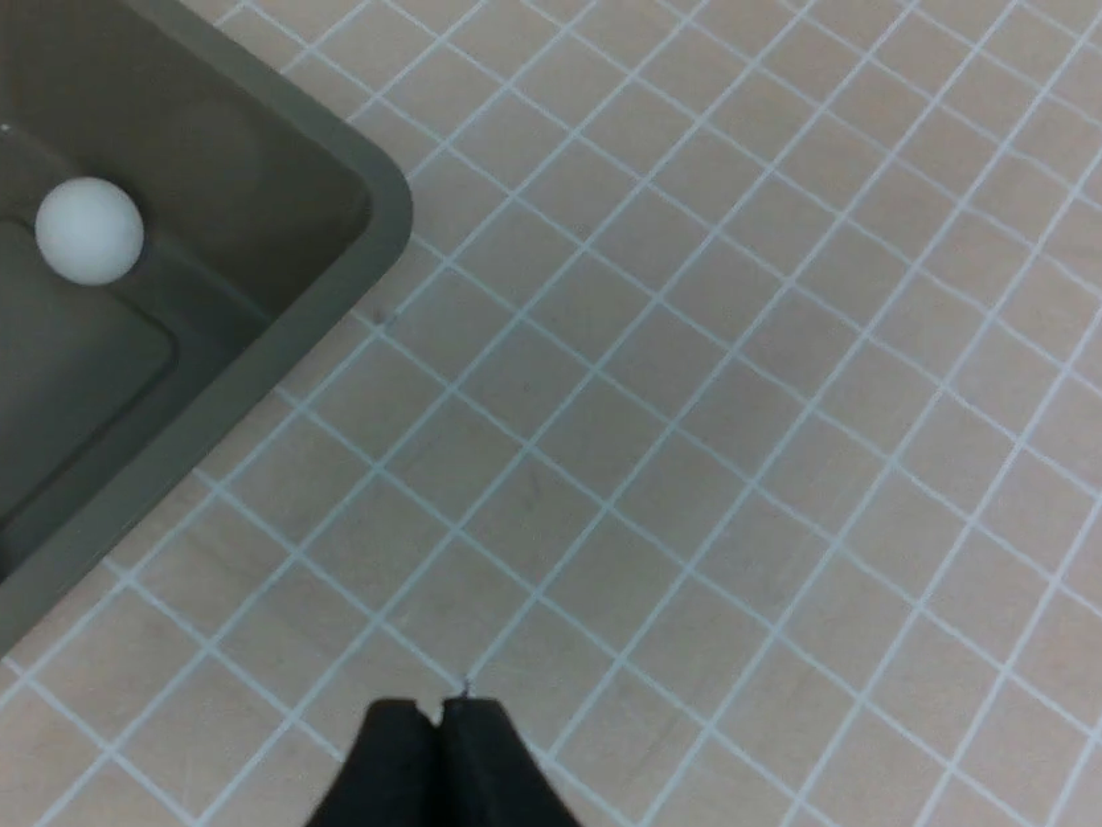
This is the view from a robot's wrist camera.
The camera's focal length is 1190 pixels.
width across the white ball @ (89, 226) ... 4 cm.
